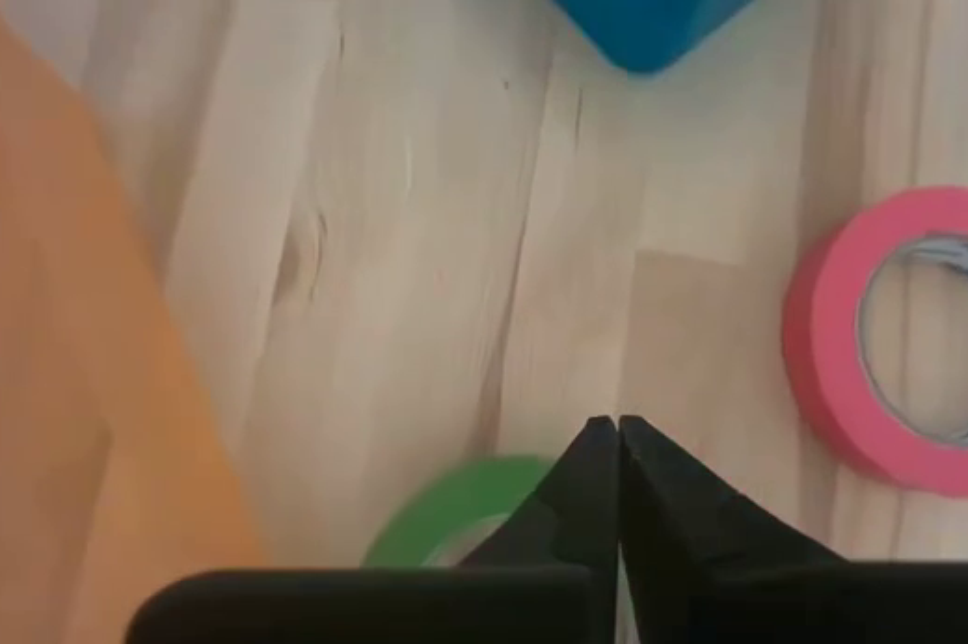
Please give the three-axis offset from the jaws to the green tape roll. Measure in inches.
1.6 inches to the left; 2.9 inches down; 3.5 inches forward

